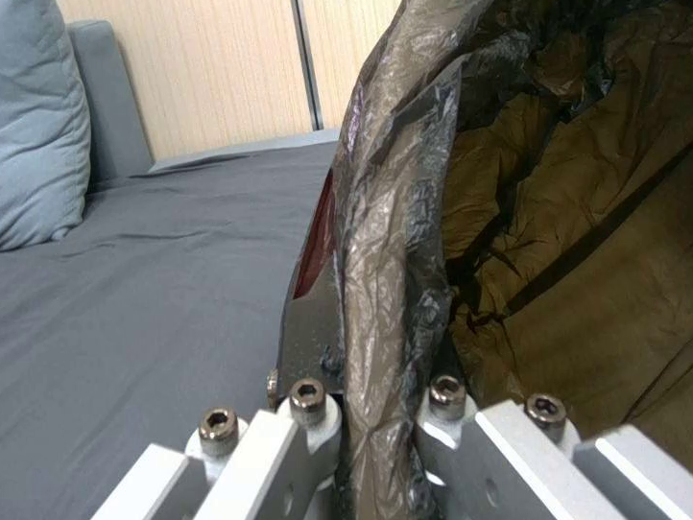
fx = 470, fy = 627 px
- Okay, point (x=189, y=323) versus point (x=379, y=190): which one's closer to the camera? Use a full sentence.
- In the comparison between point (x=189, y=323) and point (x=379, y=190), the closer to the camera is point (x=379, y=190).
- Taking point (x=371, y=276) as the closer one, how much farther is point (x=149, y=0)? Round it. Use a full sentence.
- Measured from the camera, point (x=149, y=0) sits behind point (x=371, y=276) by 94 centimeters.
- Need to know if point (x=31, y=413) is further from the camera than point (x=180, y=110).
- nope
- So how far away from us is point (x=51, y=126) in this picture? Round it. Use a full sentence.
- The camera's distance to point (x=51, y=126) comes out to 92 centimeters.
